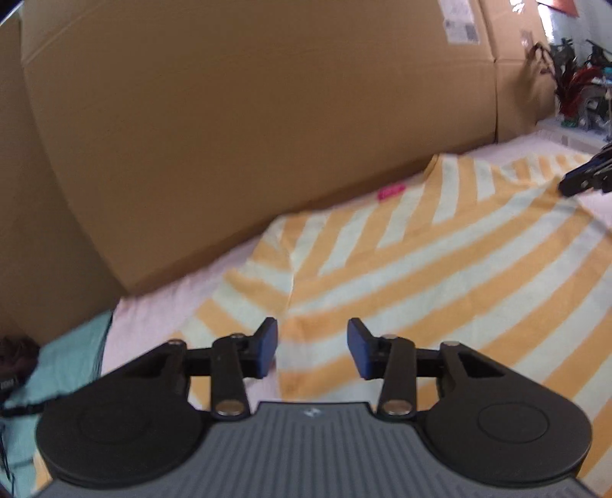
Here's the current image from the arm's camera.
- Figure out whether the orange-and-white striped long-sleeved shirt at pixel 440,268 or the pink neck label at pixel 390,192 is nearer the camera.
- The orange-and-white striped long-sleeved shirt.
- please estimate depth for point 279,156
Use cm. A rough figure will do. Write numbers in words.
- Thirty-three centimetres.
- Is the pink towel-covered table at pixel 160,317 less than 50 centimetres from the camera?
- Yes.
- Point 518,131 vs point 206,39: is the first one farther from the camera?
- Yes.
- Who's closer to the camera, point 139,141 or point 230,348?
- Point 230,348.
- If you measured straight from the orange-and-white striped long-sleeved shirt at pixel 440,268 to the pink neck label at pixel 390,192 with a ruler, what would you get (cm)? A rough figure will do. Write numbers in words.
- Fourteen centimetres.
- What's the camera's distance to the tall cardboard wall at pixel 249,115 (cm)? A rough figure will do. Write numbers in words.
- Twenty-nine centimetres.
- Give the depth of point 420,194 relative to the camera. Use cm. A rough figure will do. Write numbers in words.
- Thirty-three centimetres.
